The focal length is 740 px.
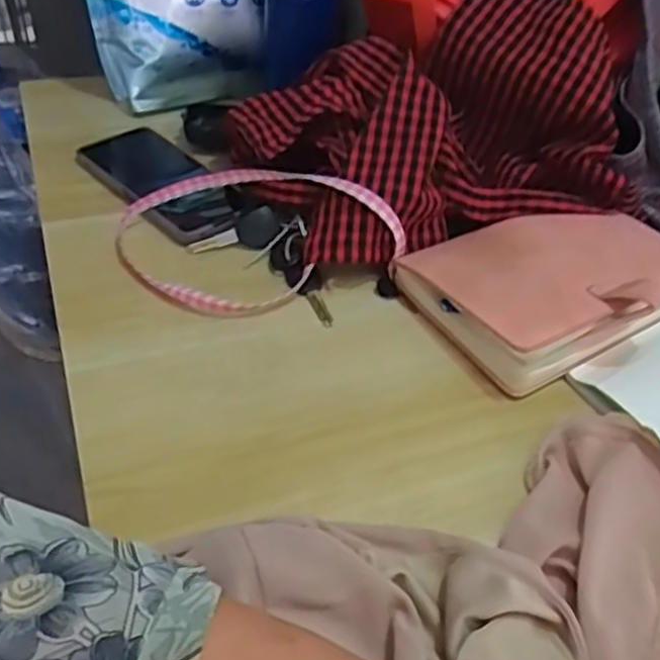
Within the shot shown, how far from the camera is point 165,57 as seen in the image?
0.710 meters

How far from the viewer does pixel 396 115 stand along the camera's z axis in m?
0.586

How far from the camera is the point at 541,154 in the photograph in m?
0.636

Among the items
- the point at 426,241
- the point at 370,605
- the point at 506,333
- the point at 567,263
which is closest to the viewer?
the point at 370,605

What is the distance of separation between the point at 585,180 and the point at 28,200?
0.934m

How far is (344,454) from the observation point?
18.64 inches

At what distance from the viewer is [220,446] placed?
470 mm

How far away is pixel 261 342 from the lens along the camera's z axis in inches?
21.22

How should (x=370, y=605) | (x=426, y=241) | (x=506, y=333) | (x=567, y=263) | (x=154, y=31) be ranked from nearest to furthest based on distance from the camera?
(x=370, y=605), (x=506, y=333), (x=567, y=263), (x=426, y=241), (x=154, y=31)

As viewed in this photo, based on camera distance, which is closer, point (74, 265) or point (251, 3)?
point (74, 265)

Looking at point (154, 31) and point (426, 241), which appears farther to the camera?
point (154, 31)

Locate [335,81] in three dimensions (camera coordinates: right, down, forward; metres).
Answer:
(0.004, -0.205, 0.618)

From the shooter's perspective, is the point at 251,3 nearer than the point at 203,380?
No

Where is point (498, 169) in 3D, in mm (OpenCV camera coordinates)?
(151, -143, 661)

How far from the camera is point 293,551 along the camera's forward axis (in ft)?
1.280

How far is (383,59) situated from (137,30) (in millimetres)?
240

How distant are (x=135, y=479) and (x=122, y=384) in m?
0.080

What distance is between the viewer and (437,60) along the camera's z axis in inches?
25.46

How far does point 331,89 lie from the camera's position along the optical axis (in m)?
0.616

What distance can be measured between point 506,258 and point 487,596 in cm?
27.8

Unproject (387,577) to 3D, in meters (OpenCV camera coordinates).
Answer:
(0.031, 0.132, 0.392)

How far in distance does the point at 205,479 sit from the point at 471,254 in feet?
0.888

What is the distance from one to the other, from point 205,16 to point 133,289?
0.995 feet
